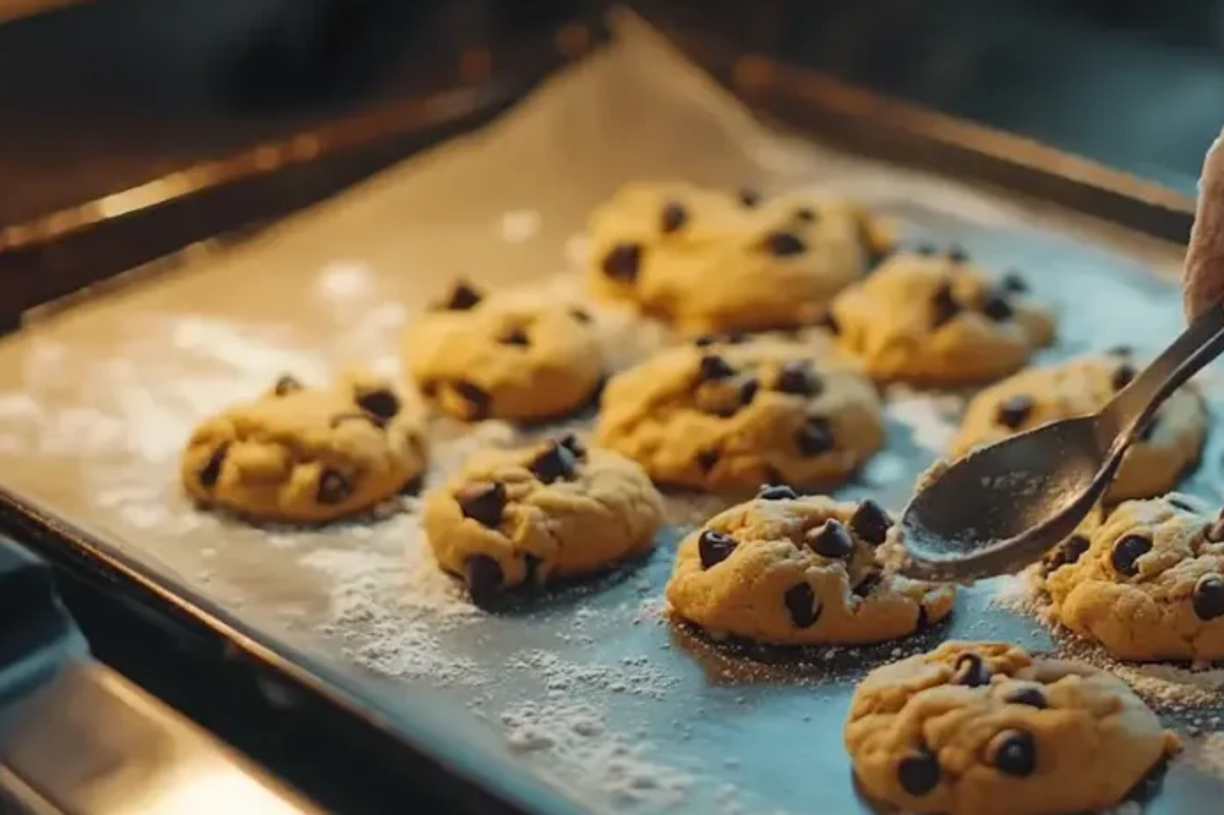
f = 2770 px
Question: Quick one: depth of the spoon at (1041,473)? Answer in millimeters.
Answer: 633 mm.

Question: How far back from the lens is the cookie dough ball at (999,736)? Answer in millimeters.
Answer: 565 mm.

